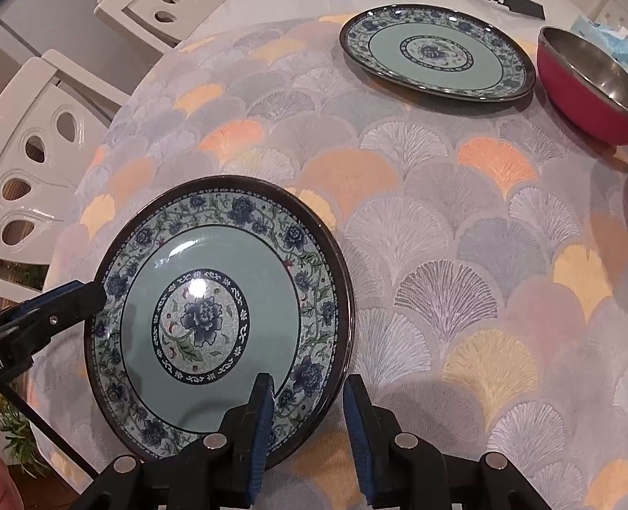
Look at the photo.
Q: Give the 3D distance separating the spot at pixel (277, 503) and the spot at pixel (520, 172). Round it.
A: approx 25 cm
Q: Give the 3D distance separating the spot at pixel (521, 101) and the spot at pixel (231, 293). Round it.
A: approx 27 cm
Q: Give the 3D distance separating the spot at pixel (477, 344) and the spot at pixel (214, 218). Round it.
A: approx 16 cm
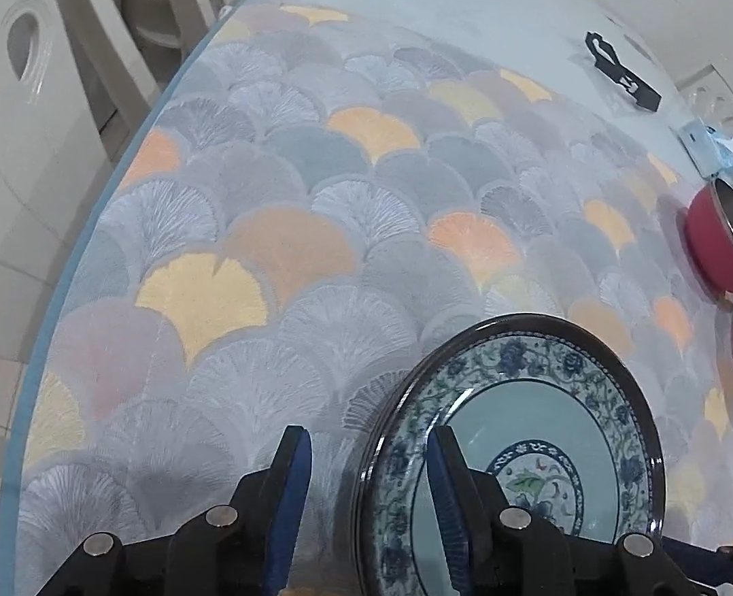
Q: Give the 3D distance separating the spot at pixel (470, 545) and the spot at pixel (33, 433). Round it.
A: approx 16 cm
Q: Give the 3D distance separating the spot at pixel (348, 168) and the spot at pixel (404, 122). Round it.
A: approx 6 cm
Q: Give the 3D distance separating the spot at pixel (692, 354) and the spot at pixel (58, 175). Round it.
A: approx 52 cm
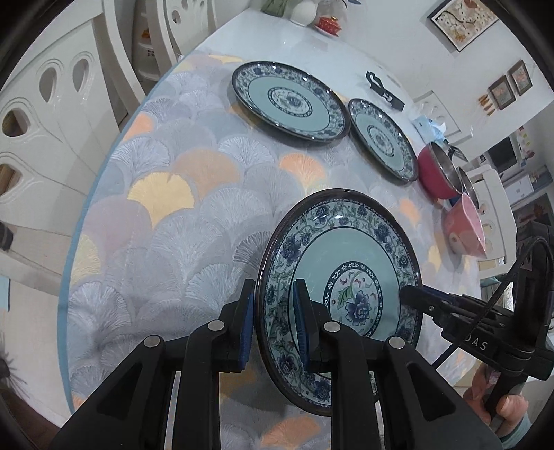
Q: Give the 3D distance separating the spot at pixel (423, 231) and the spot at pixel (412, 107). Round it.
A: approx 66 cm
Q: Give the 3D distance separating the spot at pixel (429, 109) and the spot at pixel (286, 295). Round it.
A: approx 104 cm
Q: Give the 3D distance separating the spot at pixel (205, 174) and the spot at pixel (200, 277). Round it.
A: approx 9 cm
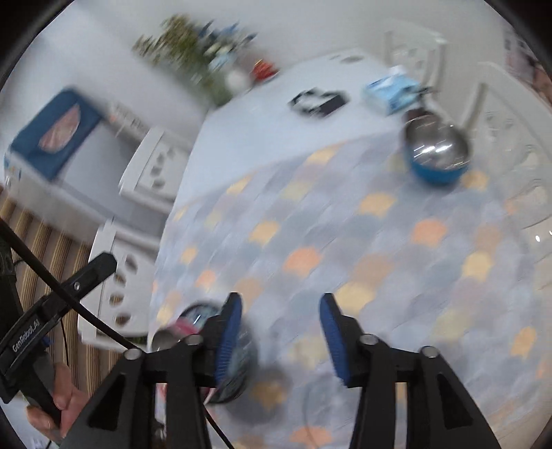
Q: Give the 3D distance separating the spot at pixel (139, 213) and the spot at pixel (198, 141). Round it.
A: approx 59 cm
Q: Give the 3D distance separating the spot at pixel (214, 230) and the spot at pixel (214, 123). Round it.
A: approx 55 cm
Q: Give the 3D distance separating the spot at pixel (280, 413) and the spot at pixel (344, 195). Round it.
A: approx 35 cm
